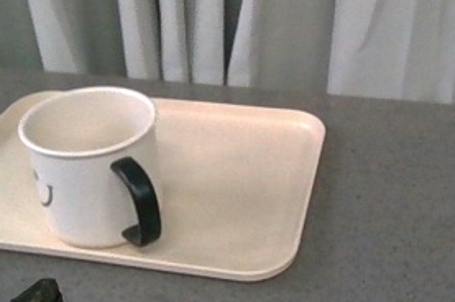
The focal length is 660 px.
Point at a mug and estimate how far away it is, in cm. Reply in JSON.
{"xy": [105, 201], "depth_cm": 44.9}
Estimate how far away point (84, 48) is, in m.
0.73
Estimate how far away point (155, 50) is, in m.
0.70
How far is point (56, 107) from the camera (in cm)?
48.5
